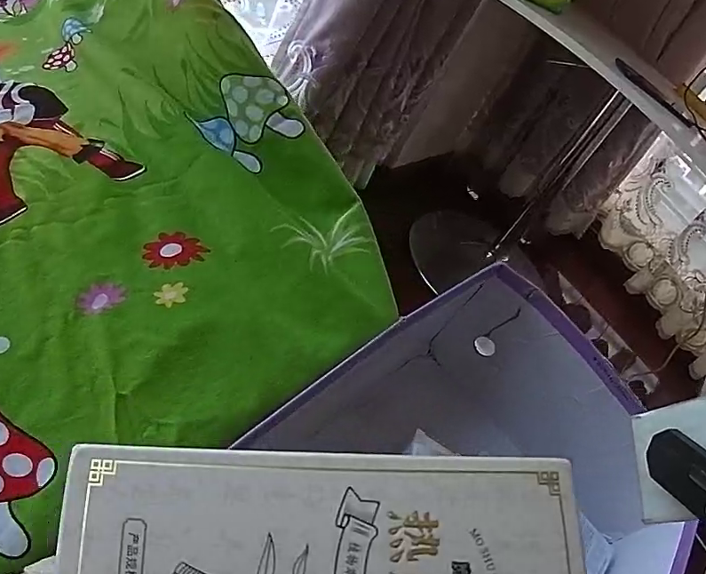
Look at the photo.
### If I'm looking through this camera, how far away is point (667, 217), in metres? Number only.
1.439

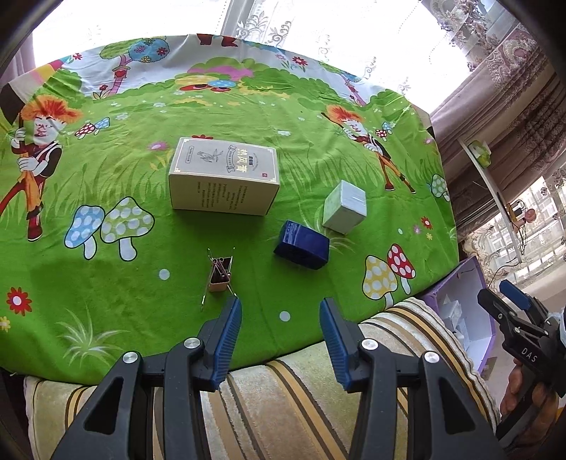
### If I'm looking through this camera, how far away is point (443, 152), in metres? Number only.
0.798

